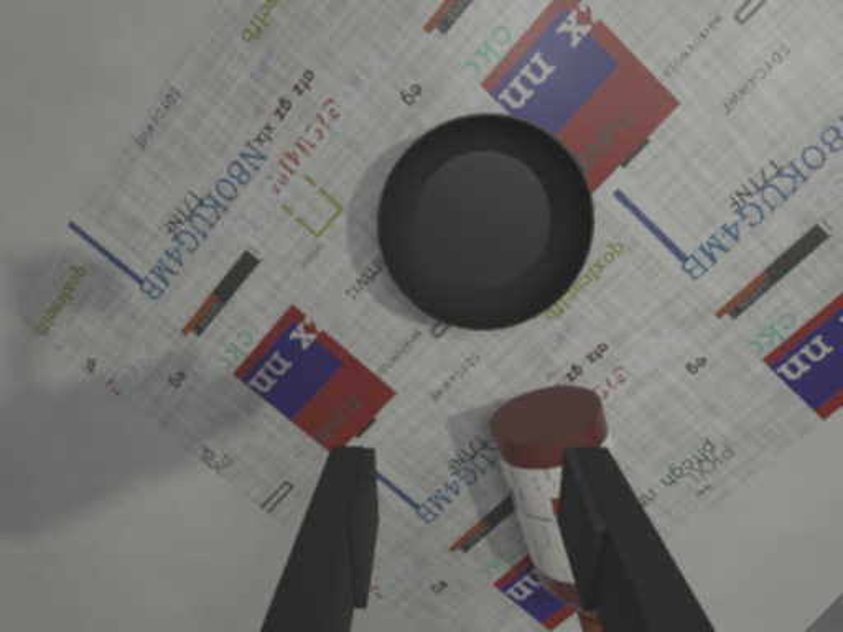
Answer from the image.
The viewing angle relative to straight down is 16 deg.
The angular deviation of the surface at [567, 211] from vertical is 44 deg.
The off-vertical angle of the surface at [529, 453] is 64 deg.
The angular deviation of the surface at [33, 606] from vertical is 90 deg.
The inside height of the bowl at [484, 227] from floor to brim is 26 mm.
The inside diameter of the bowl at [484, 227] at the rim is 102 mm.
